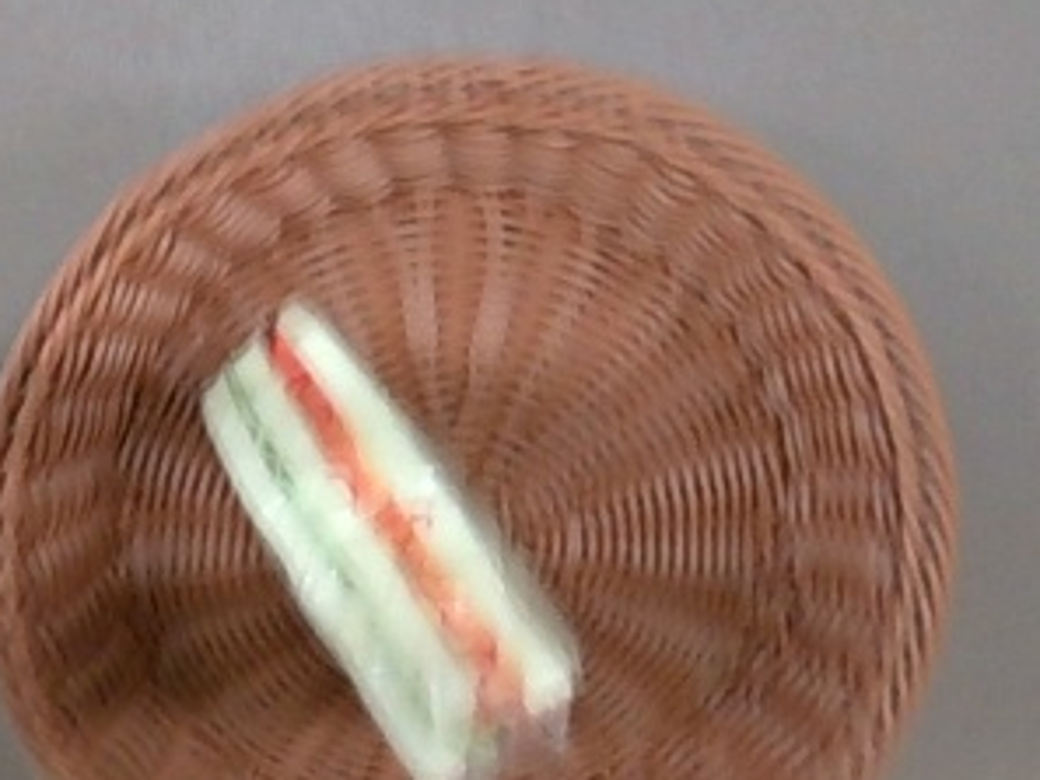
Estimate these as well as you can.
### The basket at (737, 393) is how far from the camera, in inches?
Around 17.2 in

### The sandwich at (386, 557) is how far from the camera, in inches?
Around 14.5 in

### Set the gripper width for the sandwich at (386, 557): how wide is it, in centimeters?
Around 5.6 cm

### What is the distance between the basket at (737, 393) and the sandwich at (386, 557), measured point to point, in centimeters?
Around 14.2 cm

